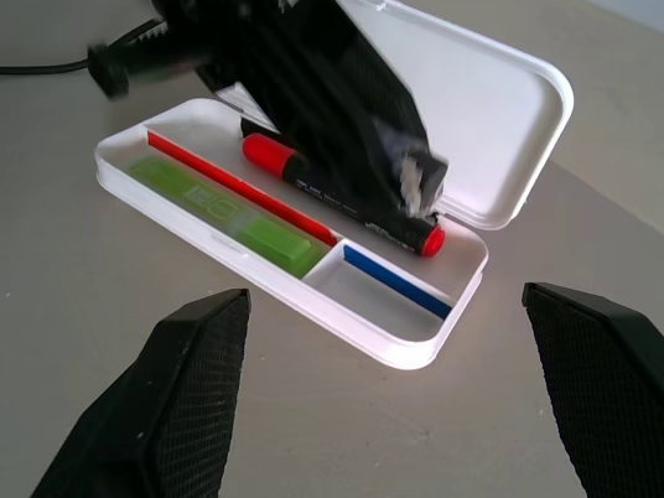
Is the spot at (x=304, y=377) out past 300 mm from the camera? No.
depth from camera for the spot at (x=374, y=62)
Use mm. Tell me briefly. The spot at (x=374, y=62) appears at a camera distance of 154 mm.
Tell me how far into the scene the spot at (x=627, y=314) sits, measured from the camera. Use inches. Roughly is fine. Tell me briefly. The spot at (x=627, y=314) is at a depth of 3 in.
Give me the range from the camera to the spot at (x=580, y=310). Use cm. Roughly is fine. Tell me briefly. Looking through the camera, the spot at (x=580, y=310) is about 8 cm away.
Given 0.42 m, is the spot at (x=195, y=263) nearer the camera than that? Yes.
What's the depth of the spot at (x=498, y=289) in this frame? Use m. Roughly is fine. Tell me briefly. In camera coordinates, the spot at (x=498, y=289) has a depth of 0.23 m.
